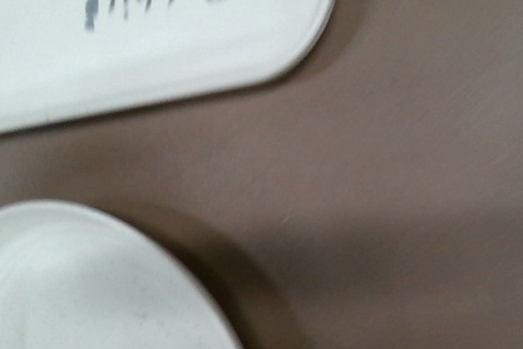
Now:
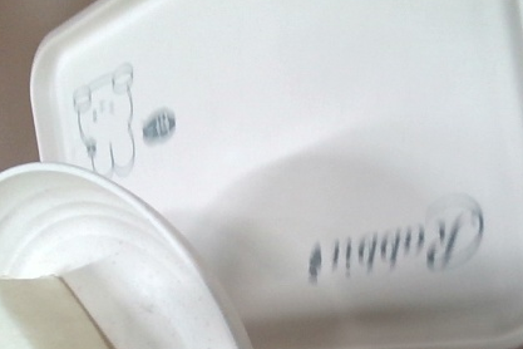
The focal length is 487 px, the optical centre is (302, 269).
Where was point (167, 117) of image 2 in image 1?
out of view
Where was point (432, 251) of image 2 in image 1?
out of view
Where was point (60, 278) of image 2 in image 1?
out of view
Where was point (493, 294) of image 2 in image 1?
[269, 21]
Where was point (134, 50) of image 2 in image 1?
out of view
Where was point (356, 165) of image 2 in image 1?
out of view
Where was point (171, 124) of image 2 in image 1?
out of view
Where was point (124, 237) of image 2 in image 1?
out of view
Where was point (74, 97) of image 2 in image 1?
out of view
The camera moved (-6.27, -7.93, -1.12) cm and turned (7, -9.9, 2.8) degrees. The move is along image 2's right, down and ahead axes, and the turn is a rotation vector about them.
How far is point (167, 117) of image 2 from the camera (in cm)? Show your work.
In image 1: out of view, so can't triangulate
Estimated depth ≈ 28.1 cm
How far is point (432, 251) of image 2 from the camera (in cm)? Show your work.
In image 1: out of view, so can't triangulate
Estimated depth ≈ 21.1 cm
